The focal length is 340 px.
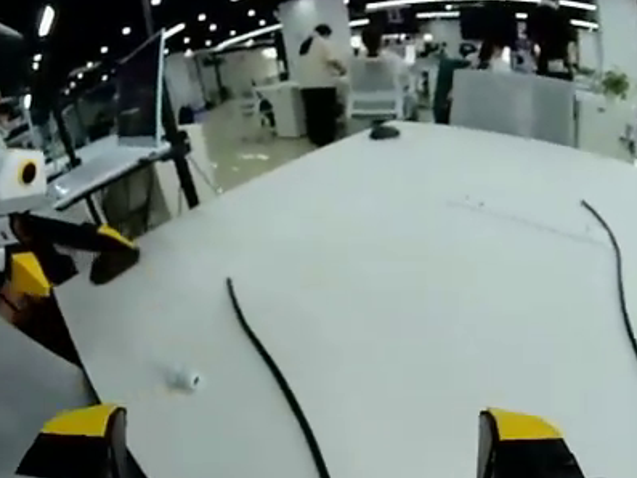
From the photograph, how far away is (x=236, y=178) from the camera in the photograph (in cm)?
323.0

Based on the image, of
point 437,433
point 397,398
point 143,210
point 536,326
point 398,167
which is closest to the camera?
point 437,433

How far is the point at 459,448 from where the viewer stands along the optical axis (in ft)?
0.680

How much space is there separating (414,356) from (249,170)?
10.856 ft

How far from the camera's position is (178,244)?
56.2cm

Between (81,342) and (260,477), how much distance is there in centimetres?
30.9

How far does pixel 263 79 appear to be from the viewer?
16.947ft

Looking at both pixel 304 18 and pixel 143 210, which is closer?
pixel 143 210

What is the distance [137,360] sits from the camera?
324 mm

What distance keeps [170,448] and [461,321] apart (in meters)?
0.305

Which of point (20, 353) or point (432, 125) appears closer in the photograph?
point (20, 353)

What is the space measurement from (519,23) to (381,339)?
3558 millimetres

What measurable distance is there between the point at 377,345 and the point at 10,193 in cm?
39.6

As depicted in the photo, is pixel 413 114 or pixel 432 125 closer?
pixel 432 125

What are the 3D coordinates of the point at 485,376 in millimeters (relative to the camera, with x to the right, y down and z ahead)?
(152, 121, 261)

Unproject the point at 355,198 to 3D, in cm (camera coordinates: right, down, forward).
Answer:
(7.0, -7.6, 63.2)

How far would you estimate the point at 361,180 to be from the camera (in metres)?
0.710

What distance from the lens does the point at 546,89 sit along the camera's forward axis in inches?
33.16

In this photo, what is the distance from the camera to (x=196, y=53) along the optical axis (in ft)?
15.954

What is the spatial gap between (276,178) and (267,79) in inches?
200.22

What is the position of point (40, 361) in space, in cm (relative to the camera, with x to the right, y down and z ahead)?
(-29.7, 13.3, 25.8)

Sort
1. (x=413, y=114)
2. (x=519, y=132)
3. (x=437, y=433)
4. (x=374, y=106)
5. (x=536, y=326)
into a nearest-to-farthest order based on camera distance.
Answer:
(x=437, y=433)
(x=536, y=326)
(x=519, y=132)
(x=374, y=106)
(x=413, y=114)

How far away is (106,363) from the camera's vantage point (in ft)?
1.050
